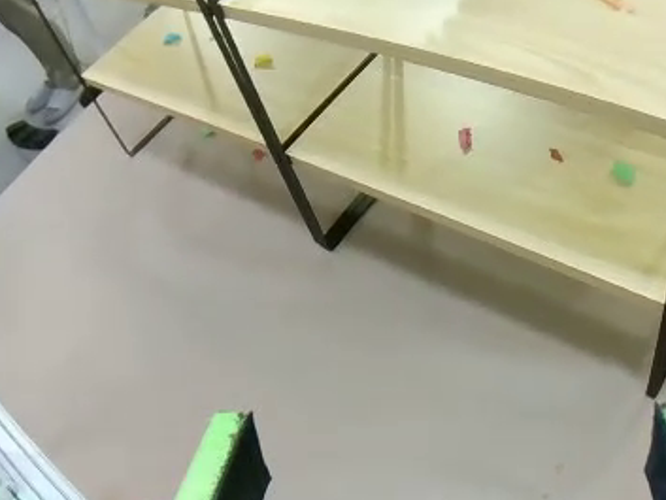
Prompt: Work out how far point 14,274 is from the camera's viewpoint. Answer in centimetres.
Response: 94.5 centimetres.

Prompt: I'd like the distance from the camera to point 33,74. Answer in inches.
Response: 119.5 inches.

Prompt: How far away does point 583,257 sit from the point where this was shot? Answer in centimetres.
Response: 50.4 centimetres.

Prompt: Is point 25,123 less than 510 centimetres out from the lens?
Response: Yes.

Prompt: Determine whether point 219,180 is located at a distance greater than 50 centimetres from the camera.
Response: Yes.

